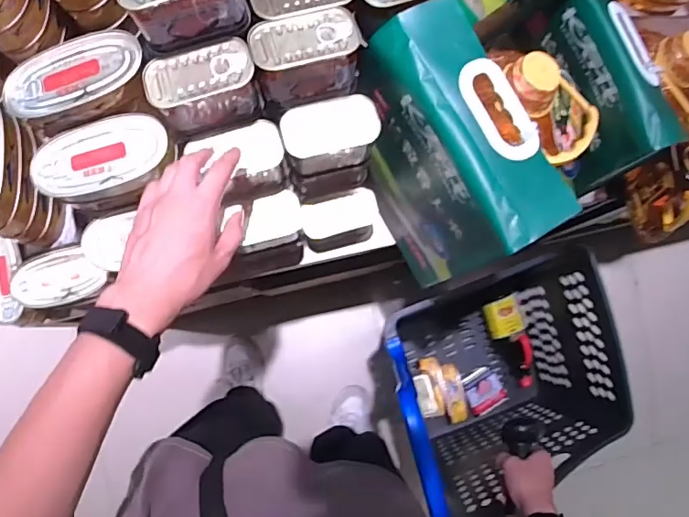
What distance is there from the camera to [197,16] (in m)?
0.465

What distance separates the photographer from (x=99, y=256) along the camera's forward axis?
1.886ft

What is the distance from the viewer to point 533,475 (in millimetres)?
658

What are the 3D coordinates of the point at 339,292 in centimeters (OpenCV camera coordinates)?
(-1.2, 8.5, 143.4)

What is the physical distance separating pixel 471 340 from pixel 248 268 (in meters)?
0.813

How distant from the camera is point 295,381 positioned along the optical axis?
139.3cm

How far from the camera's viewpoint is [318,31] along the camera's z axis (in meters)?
0.478

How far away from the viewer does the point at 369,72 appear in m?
0.543

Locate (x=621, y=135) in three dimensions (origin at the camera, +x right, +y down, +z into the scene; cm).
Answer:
(30.5, -13.3, 54.3)

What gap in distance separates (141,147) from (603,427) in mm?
1001

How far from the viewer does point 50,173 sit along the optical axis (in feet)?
1.642

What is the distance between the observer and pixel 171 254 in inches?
16.68

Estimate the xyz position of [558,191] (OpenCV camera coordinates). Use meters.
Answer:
(0.206, -0.065, 0.504)

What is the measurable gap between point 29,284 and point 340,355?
0.894m

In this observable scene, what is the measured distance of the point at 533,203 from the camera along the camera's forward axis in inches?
19.60
